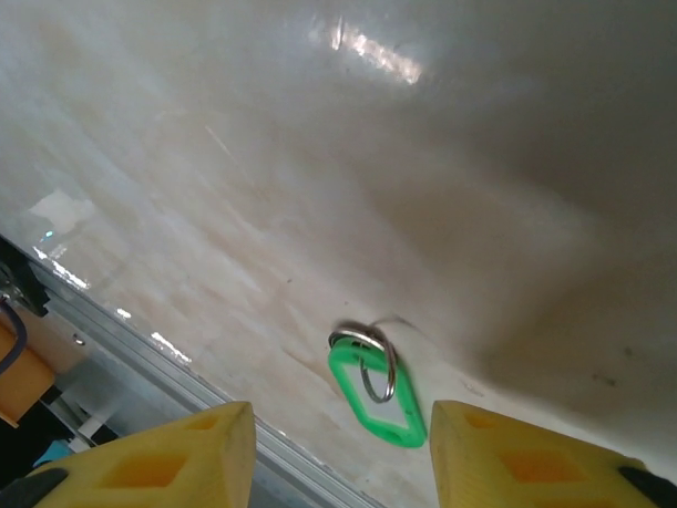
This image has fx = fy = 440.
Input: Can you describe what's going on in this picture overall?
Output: A pair of yellow gripper fingers reaches in from the bottom of the frame over a glossy, beige, marbled-looking surface. Lying between and just beyond them is a green tag with a pale insert and a metal ring. A metal rail runs diagonally along the lower left, with some dark and orange-brown items beyond it.
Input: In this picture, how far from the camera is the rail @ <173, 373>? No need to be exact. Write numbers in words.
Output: Nine inches
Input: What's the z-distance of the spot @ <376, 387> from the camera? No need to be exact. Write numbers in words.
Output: Five inches
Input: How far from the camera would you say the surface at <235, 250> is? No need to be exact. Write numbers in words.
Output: Five inches
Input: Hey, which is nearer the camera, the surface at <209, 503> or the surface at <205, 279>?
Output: The surface at <209, 503>
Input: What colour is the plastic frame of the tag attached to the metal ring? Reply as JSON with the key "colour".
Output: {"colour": "green"}
